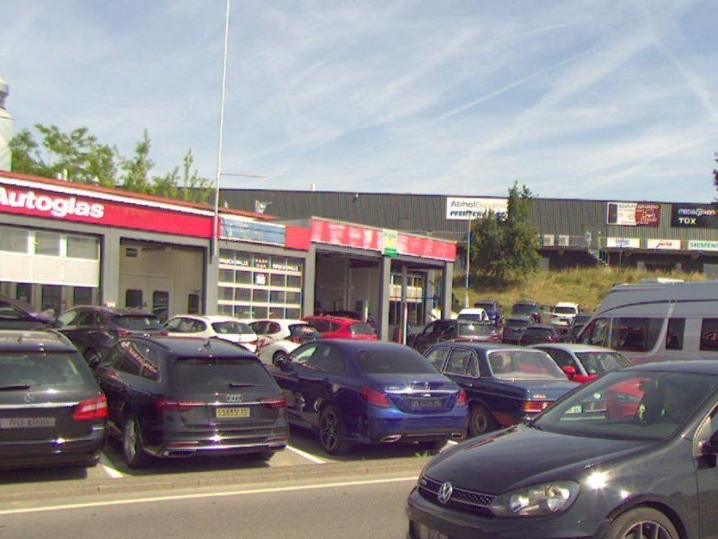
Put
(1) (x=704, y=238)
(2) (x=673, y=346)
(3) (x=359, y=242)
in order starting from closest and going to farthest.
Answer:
(2) (x=673, y=346)
(3) (x=359, y=242)
(1) (x=704, y=238)

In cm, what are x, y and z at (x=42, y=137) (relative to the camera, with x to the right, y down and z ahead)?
(-1711, -679, 4761)

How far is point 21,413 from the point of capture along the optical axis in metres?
8.75

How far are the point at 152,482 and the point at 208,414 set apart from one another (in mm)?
1038

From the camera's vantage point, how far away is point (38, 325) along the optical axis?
10.4 m

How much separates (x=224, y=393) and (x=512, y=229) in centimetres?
6270

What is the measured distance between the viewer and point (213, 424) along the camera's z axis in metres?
9.34

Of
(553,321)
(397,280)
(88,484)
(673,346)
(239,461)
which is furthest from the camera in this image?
(553,321)

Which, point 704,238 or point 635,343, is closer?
point 635,343

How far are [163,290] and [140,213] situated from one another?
26.3 feet

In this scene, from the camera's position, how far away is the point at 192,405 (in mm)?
9409

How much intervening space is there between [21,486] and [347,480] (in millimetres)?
3212

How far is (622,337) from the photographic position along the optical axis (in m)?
17.4

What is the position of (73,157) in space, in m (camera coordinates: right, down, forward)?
(-15.05, -5.57, 46.25)

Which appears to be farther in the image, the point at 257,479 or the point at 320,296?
the point at 320,296

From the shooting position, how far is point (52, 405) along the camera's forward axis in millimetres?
8830

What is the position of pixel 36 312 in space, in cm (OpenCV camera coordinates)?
(-931, 121, 2502)

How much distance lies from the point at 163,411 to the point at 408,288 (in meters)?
36.2

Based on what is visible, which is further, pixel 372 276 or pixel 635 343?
pixel 372 276

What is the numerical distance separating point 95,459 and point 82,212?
15.8 m

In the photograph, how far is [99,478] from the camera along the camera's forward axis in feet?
27.8

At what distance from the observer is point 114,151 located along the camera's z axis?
162ft

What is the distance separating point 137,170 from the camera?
161 ft
